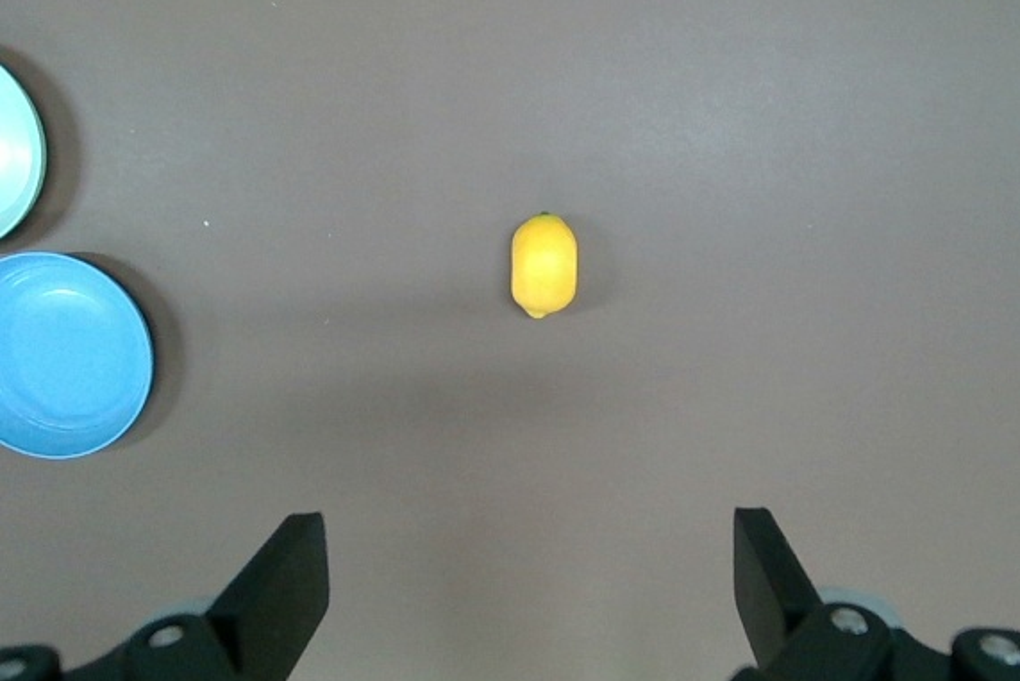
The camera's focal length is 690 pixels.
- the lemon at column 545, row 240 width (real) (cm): 5.5
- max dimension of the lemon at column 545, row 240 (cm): 8.8
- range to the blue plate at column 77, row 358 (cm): 65.4
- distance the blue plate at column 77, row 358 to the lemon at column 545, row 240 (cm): 47.0
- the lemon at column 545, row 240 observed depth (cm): 58.2
